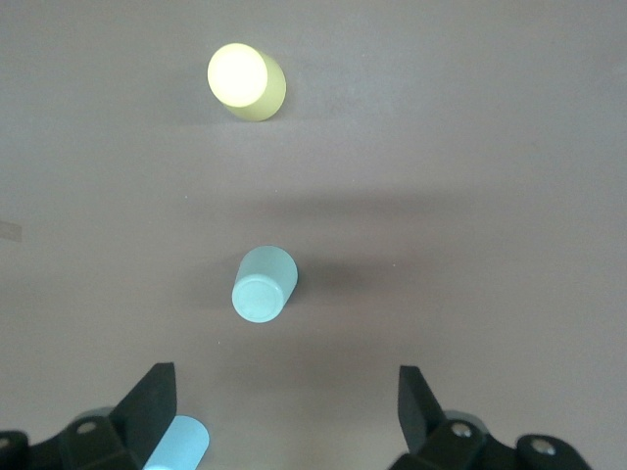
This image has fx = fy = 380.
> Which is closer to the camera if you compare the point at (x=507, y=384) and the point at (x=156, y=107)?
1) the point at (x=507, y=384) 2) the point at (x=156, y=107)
2
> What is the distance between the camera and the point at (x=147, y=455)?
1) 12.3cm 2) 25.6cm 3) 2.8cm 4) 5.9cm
1
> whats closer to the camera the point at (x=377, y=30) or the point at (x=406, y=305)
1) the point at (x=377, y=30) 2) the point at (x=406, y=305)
1
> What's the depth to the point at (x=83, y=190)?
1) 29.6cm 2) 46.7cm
2
